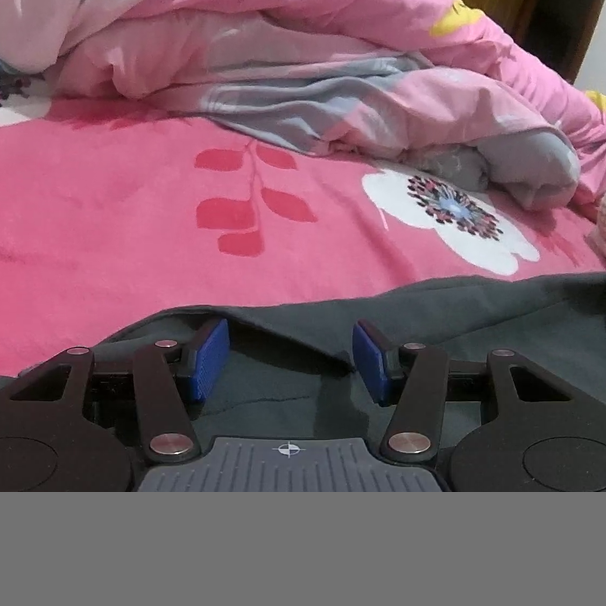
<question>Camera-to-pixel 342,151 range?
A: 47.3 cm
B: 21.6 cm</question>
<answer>A</answer>
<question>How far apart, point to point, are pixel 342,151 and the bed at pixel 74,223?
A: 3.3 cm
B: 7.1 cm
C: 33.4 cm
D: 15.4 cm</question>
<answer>C</answer>
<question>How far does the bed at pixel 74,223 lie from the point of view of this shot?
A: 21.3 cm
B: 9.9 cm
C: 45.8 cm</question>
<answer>A</answer>
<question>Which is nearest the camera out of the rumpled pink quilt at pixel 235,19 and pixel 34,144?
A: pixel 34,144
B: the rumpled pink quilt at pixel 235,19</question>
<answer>A</answer>
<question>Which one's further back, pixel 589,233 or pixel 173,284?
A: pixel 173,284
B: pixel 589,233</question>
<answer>B</answer>
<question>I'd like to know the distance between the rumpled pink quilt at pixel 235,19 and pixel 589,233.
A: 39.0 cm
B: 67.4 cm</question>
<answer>B</answer>
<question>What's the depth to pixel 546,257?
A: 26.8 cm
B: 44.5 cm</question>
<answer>B</answer>
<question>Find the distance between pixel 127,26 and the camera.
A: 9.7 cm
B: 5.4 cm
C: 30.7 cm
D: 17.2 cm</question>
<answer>C</answer>
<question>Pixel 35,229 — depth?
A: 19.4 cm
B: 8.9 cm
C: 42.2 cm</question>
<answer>A</answer>
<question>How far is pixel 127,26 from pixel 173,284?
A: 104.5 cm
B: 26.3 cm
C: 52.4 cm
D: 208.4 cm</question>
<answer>B</answer>
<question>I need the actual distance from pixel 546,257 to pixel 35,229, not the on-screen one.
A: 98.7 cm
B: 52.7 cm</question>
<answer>B</answer>
